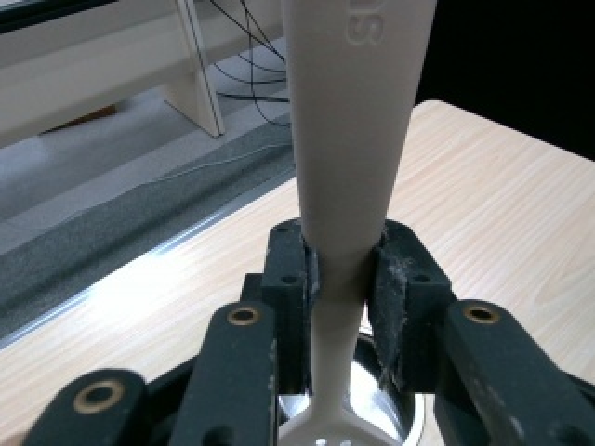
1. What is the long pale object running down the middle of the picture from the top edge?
It is a pale utensil with a long handle and holes in its wider end.
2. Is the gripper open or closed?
The gripper is closed around an object.
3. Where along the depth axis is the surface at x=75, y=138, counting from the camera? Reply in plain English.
Maybe 1851 millimeters.
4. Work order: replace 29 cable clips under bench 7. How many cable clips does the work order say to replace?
29 cable clips
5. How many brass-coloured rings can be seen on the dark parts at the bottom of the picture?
Three
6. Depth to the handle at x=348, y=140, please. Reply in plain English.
Roughly 72 millimeters from the viewpoint.
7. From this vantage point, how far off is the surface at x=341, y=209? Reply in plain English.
83 millimeters.
